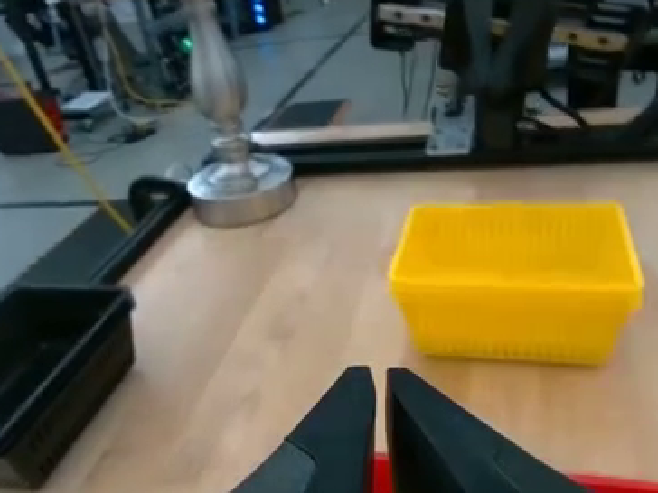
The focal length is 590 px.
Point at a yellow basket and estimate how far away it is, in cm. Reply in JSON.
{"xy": [530, 259], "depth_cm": 46.6}
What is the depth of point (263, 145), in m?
0.821
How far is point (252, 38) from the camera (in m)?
5.453
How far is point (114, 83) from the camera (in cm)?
455.5
